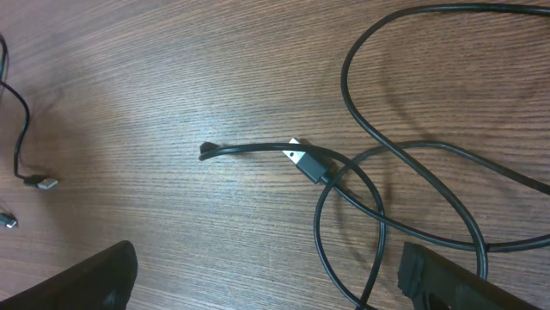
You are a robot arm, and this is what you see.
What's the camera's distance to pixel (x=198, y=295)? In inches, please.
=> approximately 8.0in
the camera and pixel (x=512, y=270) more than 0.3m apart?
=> no
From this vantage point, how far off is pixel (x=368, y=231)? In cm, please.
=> approximately 15.8cm
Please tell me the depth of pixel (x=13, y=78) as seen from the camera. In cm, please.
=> approximately 32.8cm
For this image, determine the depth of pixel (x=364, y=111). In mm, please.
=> approximately 161mm
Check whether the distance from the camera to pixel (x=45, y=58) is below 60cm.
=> yes
